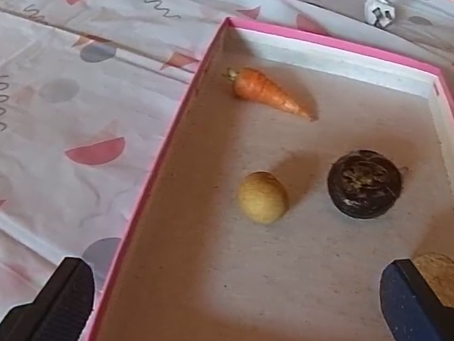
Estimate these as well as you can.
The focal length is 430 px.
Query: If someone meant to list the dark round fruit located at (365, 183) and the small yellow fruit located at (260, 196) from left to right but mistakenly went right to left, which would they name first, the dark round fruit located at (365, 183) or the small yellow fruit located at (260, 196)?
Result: the dark round fruit
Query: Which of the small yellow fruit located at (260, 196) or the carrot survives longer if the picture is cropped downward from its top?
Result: the small yellow fruit
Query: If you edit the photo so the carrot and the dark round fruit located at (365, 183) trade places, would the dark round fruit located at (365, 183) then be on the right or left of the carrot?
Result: left
